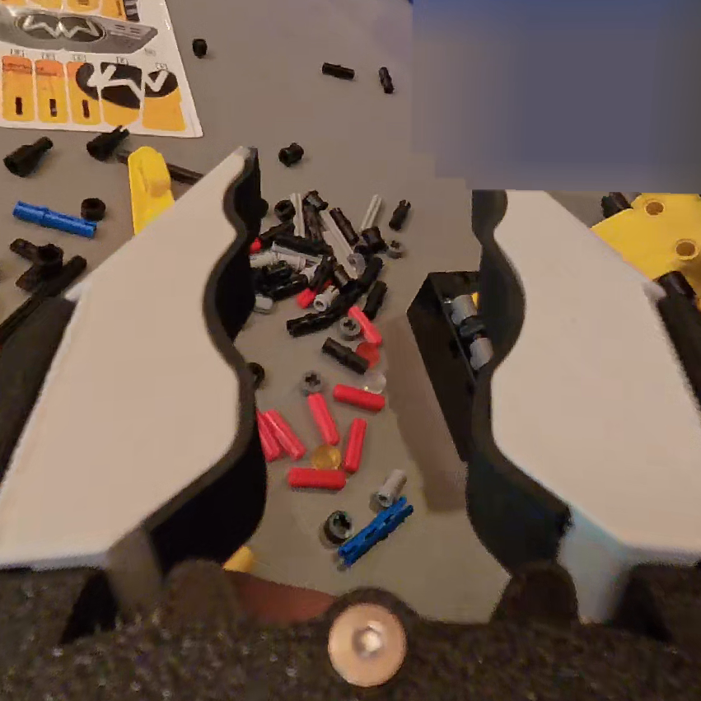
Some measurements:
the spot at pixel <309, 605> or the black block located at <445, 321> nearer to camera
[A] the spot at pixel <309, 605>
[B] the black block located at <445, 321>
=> A
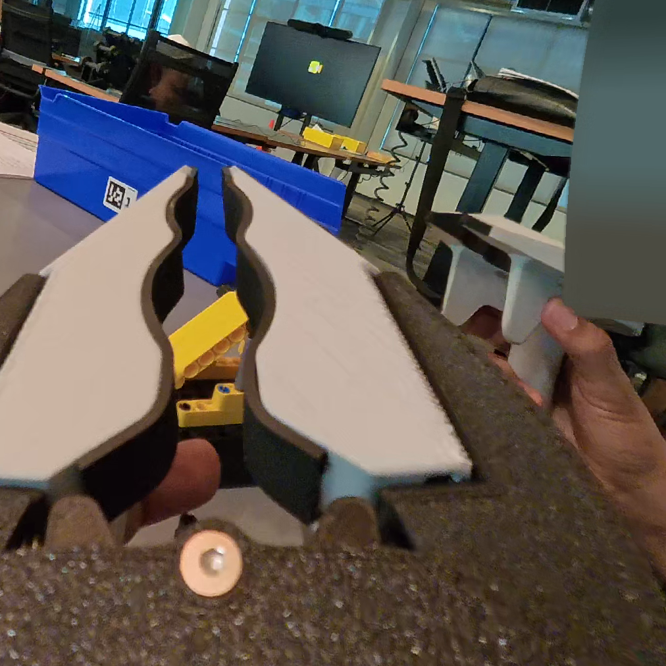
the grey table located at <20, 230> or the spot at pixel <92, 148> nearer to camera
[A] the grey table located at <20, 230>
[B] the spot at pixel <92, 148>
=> A
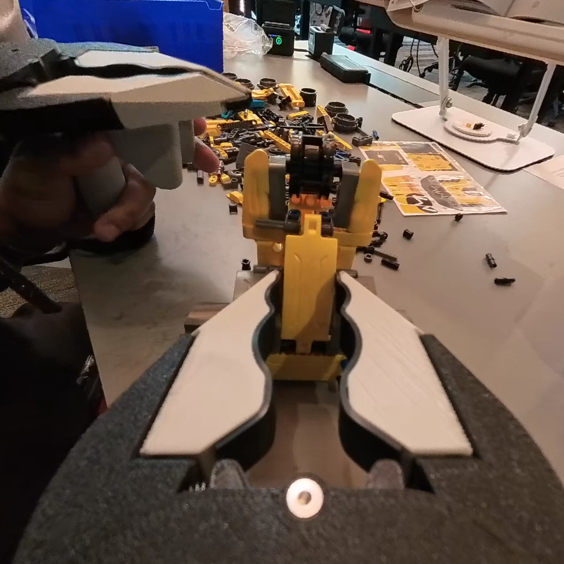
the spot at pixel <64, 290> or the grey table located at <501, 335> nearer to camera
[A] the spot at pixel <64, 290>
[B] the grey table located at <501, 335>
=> B
